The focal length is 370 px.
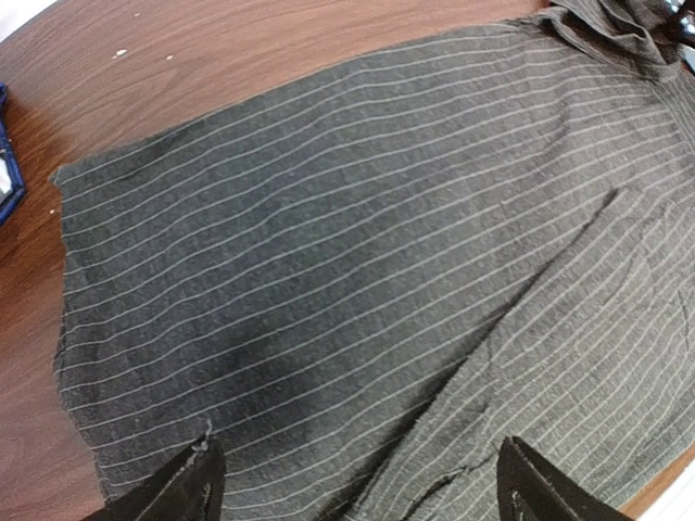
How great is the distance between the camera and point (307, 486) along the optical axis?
6.63 inches

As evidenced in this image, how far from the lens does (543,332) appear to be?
19.6 cm

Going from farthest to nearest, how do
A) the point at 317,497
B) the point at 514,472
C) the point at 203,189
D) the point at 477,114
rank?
the point at 477,114 → the point at 203,189 → the point at 317,497 → the point at 514,472

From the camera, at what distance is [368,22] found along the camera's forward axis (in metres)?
0.235

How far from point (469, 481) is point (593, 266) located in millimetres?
153

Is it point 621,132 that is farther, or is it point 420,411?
point 621,132

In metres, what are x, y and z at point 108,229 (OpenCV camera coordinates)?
(-0.149, -0.025, 0.184)

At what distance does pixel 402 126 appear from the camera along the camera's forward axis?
0.211 meters

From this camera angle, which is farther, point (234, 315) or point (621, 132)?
point (621, 132)

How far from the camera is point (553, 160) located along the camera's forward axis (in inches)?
8.43

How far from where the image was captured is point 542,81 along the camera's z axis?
0.743 ft

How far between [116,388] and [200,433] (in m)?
0.053

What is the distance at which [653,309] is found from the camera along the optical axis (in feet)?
0.652

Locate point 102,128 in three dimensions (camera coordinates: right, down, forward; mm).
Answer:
(-186, -105, 210)

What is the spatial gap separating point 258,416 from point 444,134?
0.639 ft

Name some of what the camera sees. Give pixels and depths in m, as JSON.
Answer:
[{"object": "striped cloth", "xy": [359, 249], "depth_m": 0.195}]

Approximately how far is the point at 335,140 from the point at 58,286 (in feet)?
0.680

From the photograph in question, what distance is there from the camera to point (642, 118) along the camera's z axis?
0.232m
